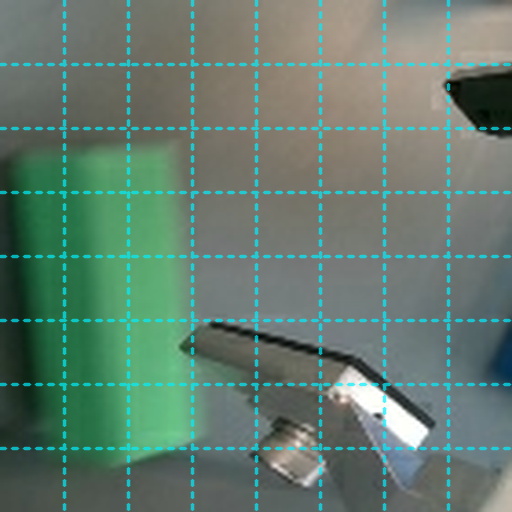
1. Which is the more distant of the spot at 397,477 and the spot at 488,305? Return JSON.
{"result": "spot at 488,305"}
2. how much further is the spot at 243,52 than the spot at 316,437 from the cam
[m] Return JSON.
{"result_m": 0.12}
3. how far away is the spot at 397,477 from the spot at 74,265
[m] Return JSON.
{"result_m": 0.11}
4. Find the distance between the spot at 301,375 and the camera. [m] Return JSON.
{"result_m": 0.11}
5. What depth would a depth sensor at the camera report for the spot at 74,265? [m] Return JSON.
{"result_m": 0.18}
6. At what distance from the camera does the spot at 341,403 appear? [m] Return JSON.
{"result_m": 0.11}
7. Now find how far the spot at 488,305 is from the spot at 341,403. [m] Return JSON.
{"result_m": 0.23}
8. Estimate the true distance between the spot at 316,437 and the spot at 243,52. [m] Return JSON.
{"result_m": 0.17}
